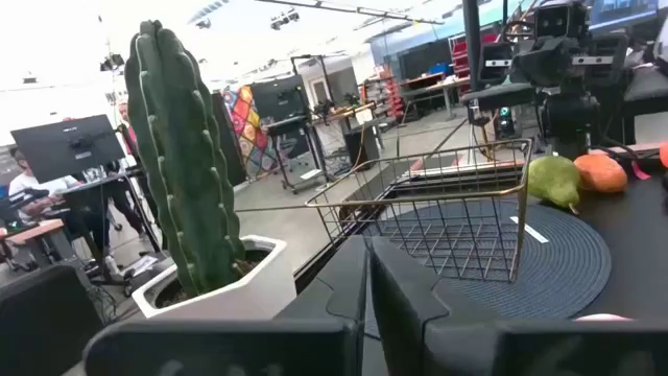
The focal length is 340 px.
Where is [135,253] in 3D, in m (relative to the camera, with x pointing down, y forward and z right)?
(0.595, 3.216, -1.935)

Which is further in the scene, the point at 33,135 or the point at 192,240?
the point at 33,135

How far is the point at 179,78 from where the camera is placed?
0.883ft

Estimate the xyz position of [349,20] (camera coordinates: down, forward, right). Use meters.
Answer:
(-2.211, 4.359, 0.157)

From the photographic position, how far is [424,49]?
4454 mm

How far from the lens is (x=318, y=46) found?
4.444 m

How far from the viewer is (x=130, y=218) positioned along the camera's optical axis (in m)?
3.126

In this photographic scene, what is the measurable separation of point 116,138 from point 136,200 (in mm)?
574

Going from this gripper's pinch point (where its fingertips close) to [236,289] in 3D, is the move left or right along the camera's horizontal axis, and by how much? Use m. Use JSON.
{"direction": "left", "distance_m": 0.089}

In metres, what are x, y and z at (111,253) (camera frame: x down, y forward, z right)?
(0.572, 3.086, -2.081)

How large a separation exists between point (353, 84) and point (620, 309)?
453.3cm

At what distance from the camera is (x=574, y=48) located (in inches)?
17.07

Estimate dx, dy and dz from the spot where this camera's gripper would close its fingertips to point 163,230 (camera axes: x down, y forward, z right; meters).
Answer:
(0.014, 0.173, -0.156)

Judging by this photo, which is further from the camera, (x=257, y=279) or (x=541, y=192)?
(x=541, y=192)

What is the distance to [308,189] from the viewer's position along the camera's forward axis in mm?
3646

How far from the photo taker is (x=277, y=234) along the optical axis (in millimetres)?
2841

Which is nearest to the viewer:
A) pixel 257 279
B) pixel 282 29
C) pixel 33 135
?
pixel 257 279

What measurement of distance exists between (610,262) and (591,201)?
5.05 inches

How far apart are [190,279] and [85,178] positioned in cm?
313.4

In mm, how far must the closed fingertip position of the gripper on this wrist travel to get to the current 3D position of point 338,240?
449

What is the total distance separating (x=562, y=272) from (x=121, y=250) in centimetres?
362.0

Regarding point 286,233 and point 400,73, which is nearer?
point 286,233

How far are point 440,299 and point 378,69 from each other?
482.3 centimetres

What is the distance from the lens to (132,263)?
3142 millimetres

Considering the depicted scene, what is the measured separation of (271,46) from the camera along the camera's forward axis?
4404 mm

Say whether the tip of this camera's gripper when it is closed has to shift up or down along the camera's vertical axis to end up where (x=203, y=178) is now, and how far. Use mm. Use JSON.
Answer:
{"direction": "up", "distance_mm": 30}

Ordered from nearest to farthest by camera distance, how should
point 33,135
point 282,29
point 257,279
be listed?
point 257,279, point 33,135, point 282,29
